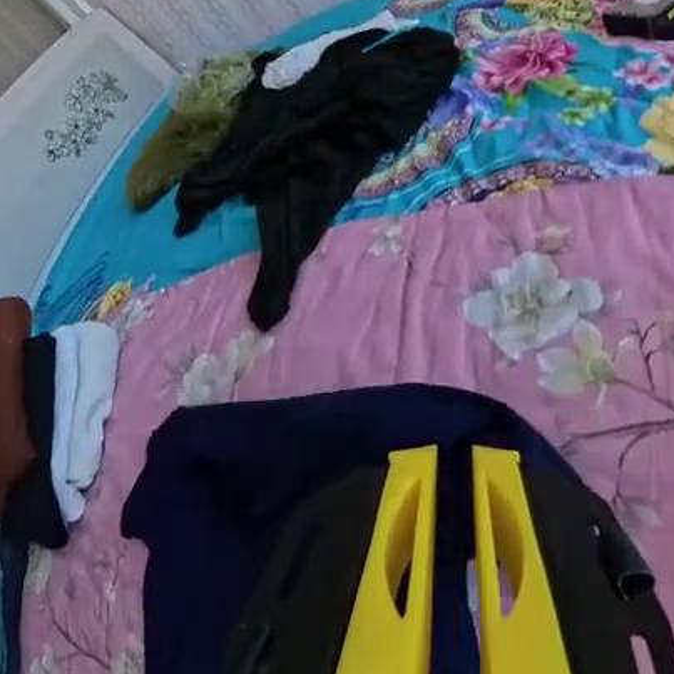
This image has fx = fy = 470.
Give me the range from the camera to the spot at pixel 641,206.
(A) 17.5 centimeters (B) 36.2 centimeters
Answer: (B)
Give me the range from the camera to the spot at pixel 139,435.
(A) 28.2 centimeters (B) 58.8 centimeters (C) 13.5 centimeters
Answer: (B)
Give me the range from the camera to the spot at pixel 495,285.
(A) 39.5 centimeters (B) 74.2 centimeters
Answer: (A)
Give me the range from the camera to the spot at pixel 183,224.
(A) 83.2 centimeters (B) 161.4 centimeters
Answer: (A)
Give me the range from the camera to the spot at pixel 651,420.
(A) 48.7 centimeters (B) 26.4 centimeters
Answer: (B)
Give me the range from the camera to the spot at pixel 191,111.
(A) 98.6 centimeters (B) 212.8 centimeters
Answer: (A)
